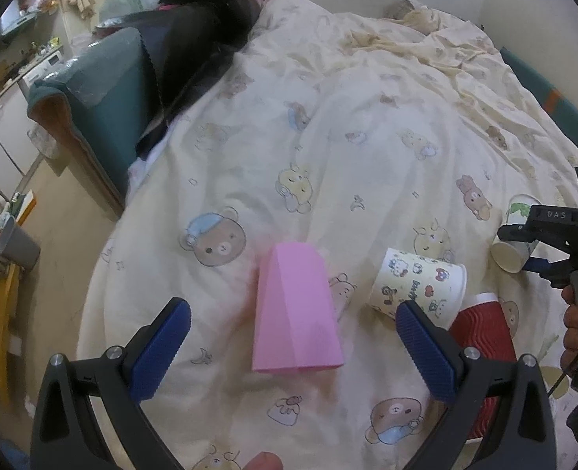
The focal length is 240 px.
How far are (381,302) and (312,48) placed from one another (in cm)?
55.2

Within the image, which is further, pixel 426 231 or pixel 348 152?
pixel 348 152

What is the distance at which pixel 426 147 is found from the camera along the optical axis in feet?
0.998

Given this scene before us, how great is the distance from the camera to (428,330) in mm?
77

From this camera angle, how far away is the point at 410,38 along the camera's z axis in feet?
1.950

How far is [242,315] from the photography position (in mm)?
184

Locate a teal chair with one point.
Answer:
(102, 109)

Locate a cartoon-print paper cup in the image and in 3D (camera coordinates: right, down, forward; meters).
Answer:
(419, 286), at (0.096, 0.038, 0.157)

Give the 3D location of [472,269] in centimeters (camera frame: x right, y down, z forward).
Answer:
(20.4, 3.9, 21.1)

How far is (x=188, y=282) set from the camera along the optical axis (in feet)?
0.576

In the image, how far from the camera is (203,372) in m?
0.159

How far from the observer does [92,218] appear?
0.853 m

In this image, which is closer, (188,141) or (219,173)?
(219,173)

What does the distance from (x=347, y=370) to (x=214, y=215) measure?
17.4cm

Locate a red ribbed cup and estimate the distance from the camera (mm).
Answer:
(484, 341), 133 mm

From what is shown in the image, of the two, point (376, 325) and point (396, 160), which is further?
point (396, 160)

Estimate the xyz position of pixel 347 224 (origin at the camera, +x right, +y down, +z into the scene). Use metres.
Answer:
(0.060, -0.011, 0.243)

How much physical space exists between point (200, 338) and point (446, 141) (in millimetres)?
425

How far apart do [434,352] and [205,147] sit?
0.883 ft

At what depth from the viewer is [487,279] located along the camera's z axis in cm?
20.4

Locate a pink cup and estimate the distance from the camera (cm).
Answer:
(297, 314), 14.9 cm
